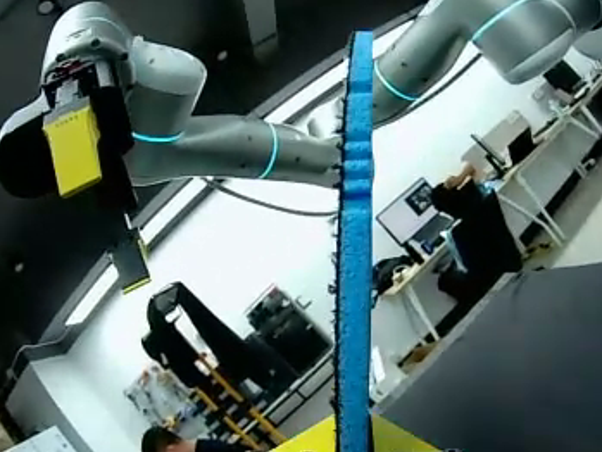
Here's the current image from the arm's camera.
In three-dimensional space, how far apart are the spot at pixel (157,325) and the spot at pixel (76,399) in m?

1.75 m

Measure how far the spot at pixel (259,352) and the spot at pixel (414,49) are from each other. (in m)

2.57 m

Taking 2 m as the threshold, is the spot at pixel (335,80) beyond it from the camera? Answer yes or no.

Yes

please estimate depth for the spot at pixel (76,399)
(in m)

2.85 m

